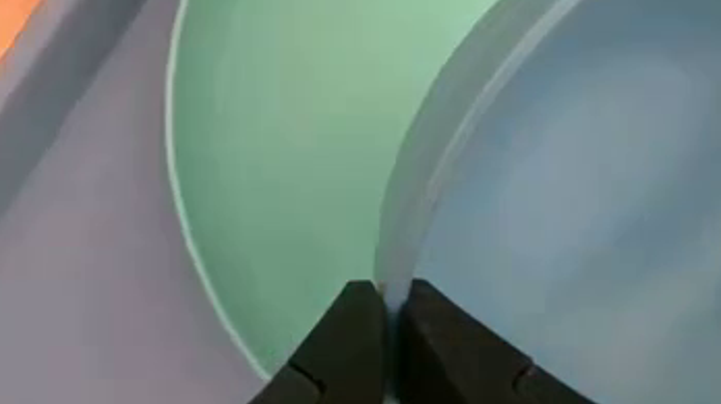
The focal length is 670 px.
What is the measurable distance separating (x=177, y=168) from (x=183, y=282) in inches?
2.10

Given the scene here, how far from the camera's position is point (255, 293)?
20.6 cm

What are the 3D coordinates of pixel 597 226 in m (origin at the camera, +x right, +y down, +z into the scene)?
(0.049, 0.005, 0.144)

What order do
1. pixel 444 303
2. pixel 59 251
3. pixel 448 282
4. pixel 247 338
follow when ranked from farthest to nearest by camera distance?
1. pixel 59 251
2. pixel 247 338
3. pixel 448 282
4. pixel 444 303

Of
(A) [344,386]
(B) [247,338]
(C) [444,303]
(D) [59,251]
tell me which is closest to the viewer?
(A) [344,386]

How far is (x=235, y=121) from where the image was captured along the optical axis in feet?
0.698

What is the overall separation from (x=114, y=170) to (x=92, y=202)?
1.3 cm

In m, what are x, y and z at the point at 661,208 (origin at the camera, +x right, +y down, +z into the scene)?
(0.063, 0.001, 0.146)

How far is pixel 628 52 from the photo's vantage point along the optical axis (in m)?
0.129

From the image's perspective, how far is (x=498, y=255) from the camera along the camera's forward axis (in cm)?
13.7

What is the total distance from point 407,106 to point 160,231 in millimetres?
95

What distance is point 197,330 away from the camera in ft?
0.742

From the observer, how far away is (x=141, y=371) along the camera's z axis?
0.729 ft

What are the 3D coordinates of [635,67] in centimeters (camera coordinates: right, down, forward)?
(5.2, -2.6, 13.1)

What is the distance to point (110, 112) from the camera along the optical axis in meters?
0.222

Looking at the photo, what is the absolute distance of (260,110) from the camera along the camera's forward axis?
0.218 metres

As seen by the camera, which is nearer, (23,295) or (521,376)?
(521,376)

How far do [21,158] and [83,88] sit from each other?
3.1 centimetres

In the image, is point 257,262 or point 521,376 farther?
point 257,262

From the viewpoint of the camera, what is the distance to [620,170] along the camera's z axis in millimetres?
141

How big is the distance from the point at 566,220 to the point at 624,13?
0.042 metres

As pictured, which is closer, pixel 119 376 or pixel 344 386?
pixel 344 386

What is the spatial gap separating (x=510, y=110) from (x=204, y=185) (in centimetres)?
10.5
